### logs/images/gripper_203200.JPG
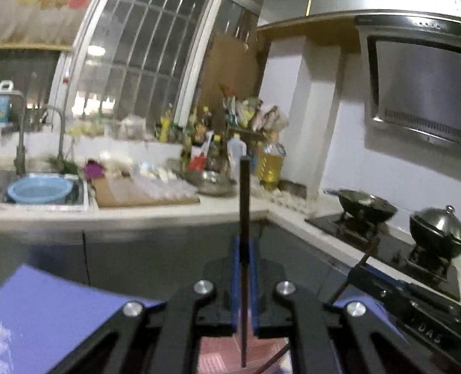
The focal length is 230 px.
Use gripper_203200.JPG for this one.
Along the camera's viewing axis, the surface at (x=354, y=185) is 118 cm out.
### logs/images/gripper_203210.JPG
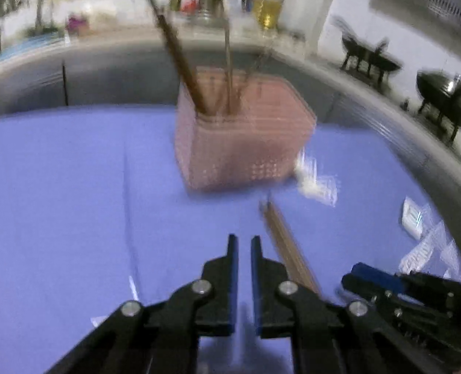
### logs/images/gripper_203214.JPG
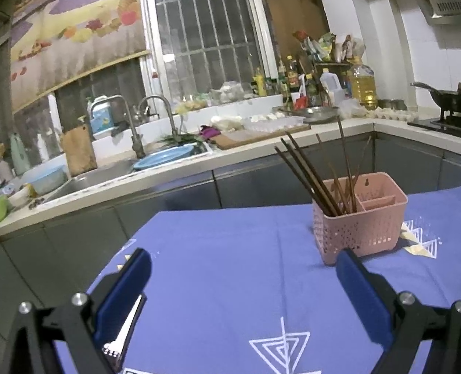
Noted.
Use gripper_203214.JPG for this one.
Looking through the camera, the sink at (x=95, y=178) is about 98 cm away.
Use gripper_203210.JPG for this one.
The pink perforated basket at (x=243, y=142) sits 24 cm from the camera.
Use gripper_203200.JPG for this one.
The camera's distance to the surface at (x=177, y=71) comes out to 130 cm.
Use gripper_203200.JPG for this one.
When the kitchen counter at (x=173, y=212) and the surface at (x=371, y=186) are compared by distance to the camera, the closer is the kitchen counter at (x=173, y=212).
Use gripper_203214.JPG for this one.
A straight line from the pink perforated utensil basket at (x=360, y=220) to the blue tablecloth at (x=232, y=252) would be 25 cm long.
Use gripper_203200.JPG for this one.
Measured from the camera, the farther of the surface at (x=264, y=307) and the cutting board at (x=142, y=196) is the cutting board at (x=142, y=196).
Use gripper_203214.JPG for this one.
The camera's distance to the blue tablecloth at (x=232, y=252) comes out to 45 cm.
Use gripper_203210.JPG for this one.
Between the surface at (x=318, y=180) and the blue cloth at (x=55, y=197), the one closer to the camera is the blue cloth at (x=55, y=197).
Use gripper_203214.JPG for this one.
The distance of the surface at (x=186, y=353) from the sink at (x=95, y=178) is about 98 cm.
